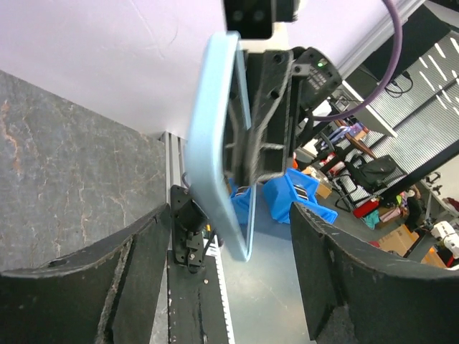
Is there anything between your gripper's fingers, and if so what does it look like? A blurry, light blue, elongated loop or strip appears between my fingers, though I can't tell exactly what it is.
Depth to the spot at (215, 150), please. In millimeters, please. 91 mm
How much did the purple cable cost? I can't tell what the purple cable cost from the photo.
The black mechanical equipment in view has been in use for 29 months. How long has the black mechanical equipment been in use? 29 months
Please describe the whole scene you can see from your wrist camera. The view is tilted, with two dark gripper fingers at the bottom and a blurry light blue strip-like object in front of them. Beyond it is black mechanical equipment with a purple cable, next to a mottled grey surface and a pale wall. On the right is a cluttered room with bright blue items, boxes and other equipment.
